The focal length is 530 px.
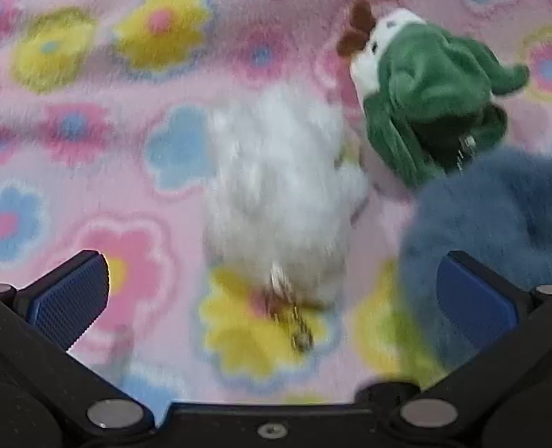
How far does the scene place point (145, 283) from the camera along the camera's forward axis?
21.5cm

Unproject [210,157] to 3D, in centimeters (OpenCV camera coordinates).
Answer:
(-3.2, -3.2, 25.7)

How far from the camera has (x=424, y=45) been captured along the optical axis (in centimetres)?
21.5

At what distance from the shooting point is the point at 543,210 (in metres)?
0.174

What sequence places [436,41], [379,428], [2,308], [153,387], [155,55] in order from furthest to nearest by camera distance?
[155,55] > [436,41] > [153,387] > [2,308] > [379,428]

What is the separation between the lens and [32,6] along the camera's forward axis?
0.276 meters

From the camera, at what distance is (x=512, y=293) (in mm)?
106

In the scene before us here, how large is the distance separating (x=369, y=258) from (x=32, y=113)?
183 mm

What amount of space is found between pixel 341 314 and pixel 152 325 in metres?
0.073

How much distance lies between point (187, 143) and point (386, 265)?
0.116 m

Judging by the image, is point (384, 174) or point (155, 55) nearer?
point (384, 174)

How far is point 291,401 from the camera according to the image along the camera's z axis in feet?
0.595

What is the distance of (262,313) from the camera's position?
0.671 ft

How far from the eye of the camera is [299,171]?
0.619 feet

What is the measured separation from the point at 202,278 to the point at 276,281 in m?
0.047

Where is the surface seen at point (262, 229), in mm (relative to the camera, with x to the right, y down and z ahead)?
(-5, 2, 176)

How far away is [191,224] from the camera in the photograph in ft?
0.770

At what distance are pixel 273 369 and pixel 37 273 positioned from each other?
4.29 inches

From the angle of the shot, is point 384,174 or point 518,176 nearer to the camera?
point 518,176

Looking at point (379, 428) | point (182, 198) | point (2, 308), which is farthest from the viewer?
point (182, 198)

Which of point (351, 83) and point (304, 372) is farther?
point (351, 83)

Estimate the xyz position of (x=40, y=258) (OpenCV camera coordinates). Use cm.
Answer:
(-10.4, 1.8, 22.1)

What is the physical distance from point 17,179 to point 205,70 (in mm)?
117
